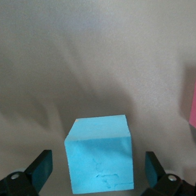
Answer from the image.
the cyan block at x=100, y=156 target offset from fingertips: 0.2 cm right, then 1.3 cm up, then 2.2 cm back
